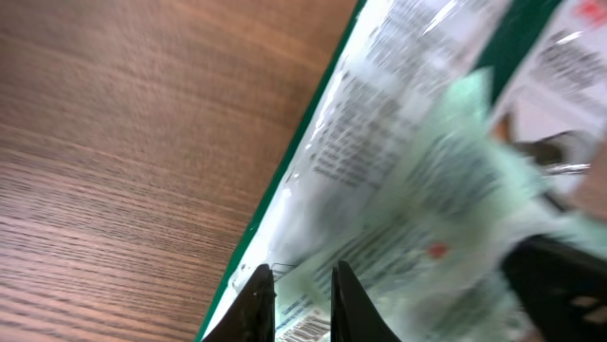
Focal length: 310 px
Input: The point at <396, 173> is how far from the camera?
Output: Close to 13.1 centimetres.
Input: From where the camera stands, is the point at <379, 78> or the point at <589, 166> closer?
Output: The point at <379, 78> sits closer.
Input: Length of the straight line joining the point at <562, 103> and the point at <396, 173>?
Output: Roughly 7.8 centimetres in a straight line.
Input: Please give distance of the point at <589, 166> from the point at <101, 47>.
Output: Approximately 22.9 centimetres.
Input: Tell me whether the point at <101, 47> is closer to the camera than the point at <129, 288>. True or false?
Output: true
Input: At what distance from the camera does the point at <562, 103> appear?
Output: It's about 13.1 centimetres away.
